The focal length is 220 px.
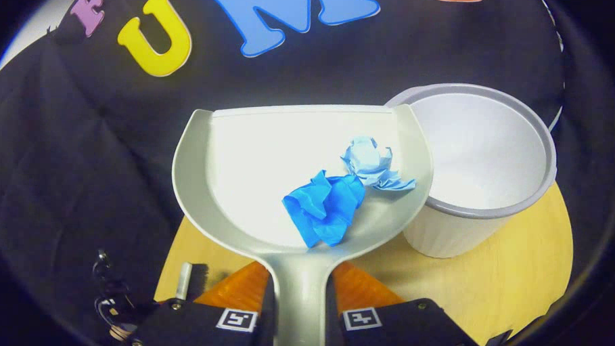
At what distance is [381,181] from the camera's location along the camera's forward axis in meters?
0.164

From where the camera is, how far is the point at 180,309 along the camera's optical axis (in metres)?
0.063

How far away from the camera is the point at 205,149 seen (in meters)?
0.178

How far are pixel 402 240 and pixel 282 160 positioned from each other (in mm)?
329

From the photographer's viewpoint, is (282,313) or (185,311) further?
(282,313)

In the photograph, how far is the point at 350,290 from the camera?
0.097m

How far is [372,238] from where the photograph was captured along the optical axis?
0.137 meters

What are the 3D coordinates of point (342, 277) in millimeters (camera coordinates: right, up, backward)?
(20, -69, -112)

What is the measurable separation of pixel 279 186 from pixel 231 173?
0.043 meters

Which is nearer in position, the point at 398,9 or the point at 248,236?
the point at 248,236

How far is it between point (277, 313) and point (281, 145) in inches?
5.65

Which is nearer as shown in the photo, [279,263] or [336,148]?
[279,263]

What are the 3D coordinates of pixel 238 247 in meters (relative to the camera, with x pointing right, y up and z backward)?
(-0.045, -0.057, -0.132)

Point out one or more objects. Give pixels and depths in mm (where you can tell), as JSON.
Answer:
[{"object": "garbage bin", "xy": [482, 164]}, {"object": "desk", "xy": [496, 279]}, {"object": "dustpan", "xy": [300, 170], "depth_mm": 177}]

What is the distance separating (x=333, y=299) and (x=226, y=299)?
5.2cm

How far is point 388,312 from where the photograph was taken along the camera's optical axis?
68 millimetres

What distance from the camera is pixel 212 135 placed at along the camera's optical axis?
0.185 m

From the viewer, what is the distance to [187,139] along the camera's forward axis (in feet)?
0.523
